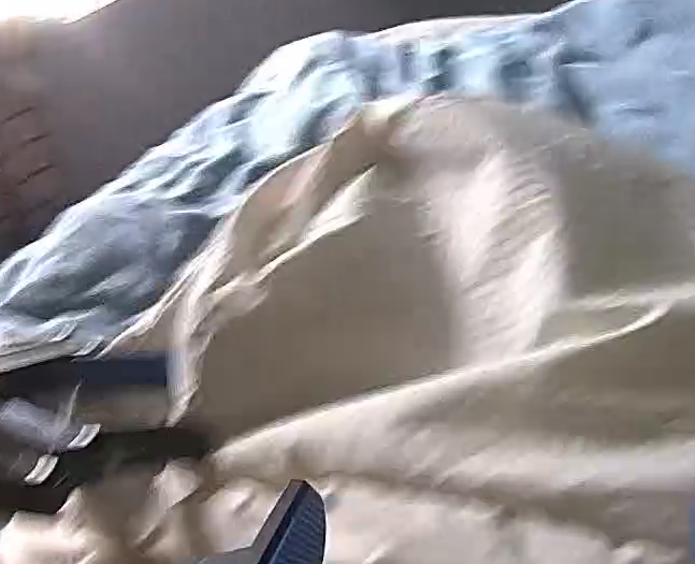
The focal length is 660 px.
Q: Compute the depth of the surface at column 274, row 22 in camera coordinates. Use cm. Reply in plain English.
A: The surface at column 274, row 22 sits 191.9 cm from the camera.
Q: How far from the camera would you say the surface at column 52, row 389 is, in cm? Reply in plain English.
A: The z-distance from the camera to the surface at column 52, row 389 is 28.5 cm.
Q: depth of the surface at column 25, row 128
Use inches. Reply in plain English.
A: The camera is separated from the surface at column 25, row 128 by 61.0 in.
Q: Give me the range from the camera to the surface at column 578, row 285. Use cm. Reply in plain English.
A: Looking through the camera, the surface at column 578, row 285 is about 19.3 cm away.
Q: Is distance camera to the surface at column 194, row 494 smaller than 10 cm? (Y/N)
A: N.
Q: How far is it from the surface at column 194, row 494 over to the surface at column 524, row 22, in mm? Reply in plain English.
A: The distance of the surface at column 194, row 494 from the surface at column 524, row 22 is about 675 mm.
